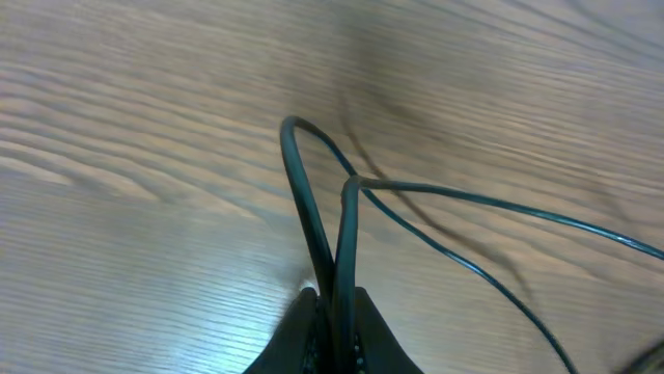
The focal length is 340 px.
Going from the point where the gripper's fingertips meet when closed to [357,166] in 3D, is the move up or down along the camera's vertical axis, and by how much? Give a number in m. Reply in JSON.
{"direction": "up", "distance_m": 0.050}

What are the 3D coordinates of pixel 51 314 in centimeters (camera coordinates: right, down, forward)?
(-19.4, 8.7, 22.9)

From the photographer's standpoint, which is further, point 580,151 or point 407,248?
point 580,151

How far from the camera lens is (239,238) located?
246 millimetres

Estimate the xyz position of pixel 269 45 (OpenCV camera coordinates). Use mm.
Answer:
(-51, -113, 267)

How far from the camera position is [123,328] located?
23.2cm

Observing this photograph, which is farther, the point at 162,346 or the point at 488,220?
the point at 488,220

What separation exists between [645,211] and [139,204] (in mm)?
403

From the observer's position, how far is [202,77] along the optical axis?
0.849 ft

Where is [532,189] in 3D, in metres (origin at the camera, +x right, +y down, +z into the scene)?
(0.161, 0.001, 0.271)

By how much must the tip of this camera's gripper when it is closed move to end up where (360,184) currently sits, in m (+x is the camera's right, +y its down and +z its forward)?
(0.019, -0.036, 0.137)

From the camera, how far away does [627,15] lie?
0.30m

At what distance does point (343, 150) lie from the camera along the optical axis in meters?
0.26

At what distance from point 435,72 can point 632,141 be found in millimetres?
181

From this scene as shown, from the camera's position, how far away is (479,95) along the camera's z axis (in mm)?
278

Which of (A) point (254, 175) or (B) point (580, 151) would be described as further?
(B) point (580, 151)

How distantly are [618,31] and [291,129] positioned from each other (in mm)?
305

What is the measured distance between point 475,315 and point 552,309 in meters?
0.06

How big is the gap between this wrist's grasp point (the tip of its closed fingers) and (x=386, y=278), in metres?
0.17

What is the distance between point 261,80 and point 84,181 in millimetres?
149

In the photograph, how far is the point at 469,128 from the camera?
0.895 feet

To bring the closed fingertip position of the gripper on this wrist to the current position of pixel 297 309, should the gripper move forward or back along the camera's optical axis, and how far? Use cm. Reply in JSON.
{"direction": "back", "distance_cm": 1.7}

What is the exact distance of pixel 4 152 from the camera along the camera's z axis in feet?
0.79

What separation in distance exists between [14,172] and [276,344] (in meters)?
0.28

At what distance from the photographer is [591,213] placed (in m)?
0.27
